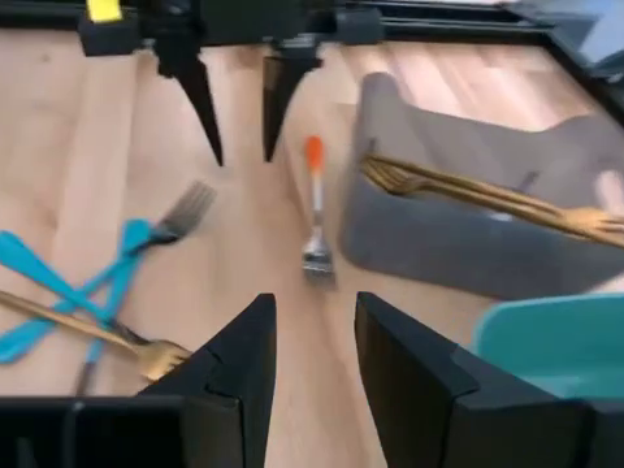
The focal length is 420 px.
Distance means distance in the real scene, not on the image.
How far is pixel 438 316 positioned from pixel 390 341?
0.764ft

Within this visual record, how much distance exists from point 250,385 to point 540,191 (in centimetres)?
38.3

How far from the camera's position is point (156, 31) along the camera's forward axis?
23.7cm

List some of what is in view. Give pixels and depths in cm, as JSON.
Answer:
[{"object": "gold fork", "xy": [63, 319], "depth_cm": 24.4}, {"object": "orange-handled fork", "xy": [313, 207], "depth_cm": 34.3}]

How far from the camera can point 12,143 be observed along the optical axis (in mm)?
330

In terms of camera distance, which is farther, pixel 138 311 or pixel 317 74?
pixel 317 74

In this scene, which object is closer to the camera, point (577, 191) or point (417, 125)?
point (577, 191)

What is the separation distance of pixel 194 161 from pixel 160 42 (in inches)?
4.88

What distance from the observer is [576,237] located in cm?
26.1

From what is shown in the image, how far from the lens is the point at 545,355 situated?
268 millimetres

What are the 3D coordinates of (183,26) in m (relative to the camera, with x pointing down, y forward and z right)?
(-0.122, 0.242, -0.075)

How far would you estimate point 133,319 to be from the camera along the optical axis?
25.8 centimetres

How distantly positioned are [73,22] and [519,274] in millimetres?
499

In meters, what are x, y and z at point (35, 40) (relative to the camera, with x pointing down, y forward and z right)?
(-0.205, 0.423, -0.292)

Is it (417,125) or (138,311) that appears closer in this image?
(138,311)

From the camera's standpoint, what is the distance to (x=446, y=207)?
26.0cm

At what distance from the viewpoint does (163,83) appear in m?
0.411

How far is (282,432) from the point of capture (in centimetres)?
23.5
